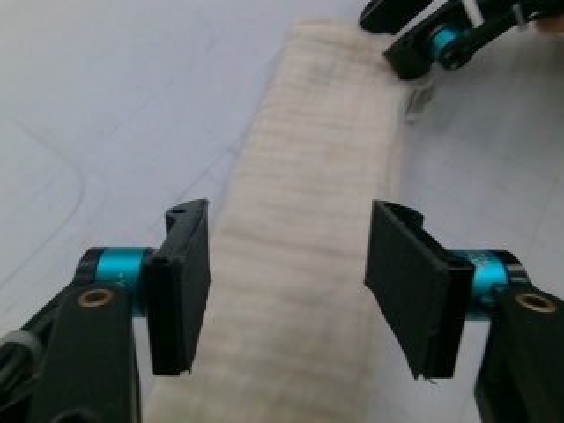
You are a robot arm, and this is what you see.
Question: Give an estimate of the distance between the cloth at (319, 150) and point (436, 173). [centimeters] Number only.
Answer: 6.0

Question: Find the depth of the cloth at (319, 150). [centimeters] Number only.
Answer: 20.1

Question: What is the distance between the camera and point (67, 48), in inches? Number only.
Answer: 9.2

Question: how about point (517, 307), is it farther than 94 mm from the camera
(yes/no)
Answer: No.

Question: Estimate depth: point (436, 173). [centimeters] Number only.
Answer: 20.1

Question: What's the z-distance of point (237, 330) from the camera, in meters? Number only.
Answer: 0.152

